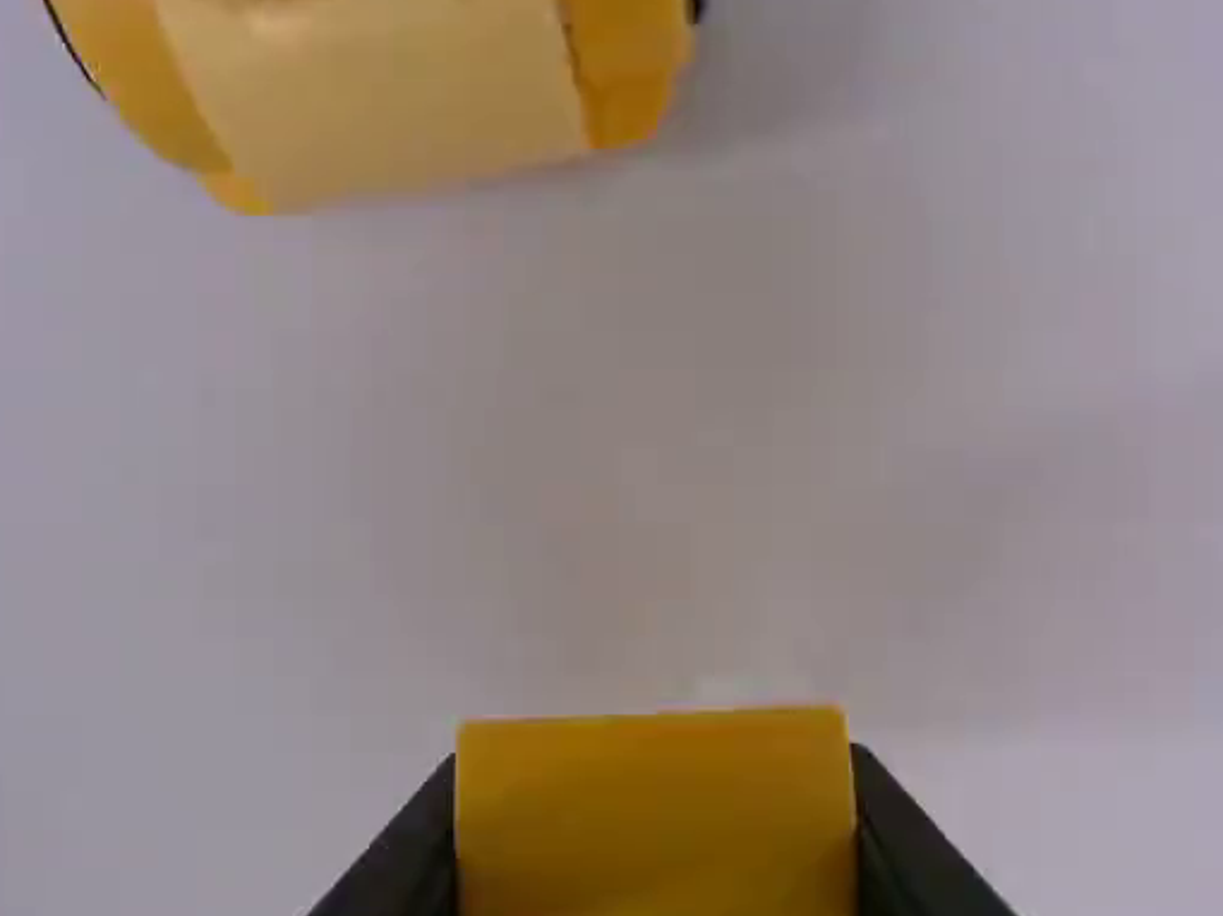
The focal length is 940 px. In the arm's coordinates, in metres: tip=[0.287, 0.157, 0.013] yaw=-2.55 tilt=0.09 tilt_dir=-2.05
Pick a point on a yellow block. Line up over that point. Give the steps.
Yellow block: pixel (658, 854)
Where the gripper would land: (666, 801)
Offset right in the image ≈ -0.002 m
Offset up in the image ≈ 0.011 m (measured parallel to the ground, though from here the point appears below the landing spot)
Image right, in the arm's axes = (cos(yaw), sin(yaw)) = (cos(-2.55), sin(-2.55)) = (-0.830, -0.558)
Image up, in the arm's axes = (-sin(yaw), cos(yaw)) = (0.558, -0.830)
Move = offset right * image right + offset up * image up = -0.002 * (-0.830, -0.558) + 0.011 * (0.558, -0.830) = (0.008, -0.008) m
Goal = tip + move = (0.287, 0.157) + (0.008, -0.008) = (0.295, 0.149) m
Length of the move = sqrt(0.008^2 + (-0.008)^2) = 0.011 m
Lined up before moving (within 0.02 m)? 0.011 < 0.02, so yes
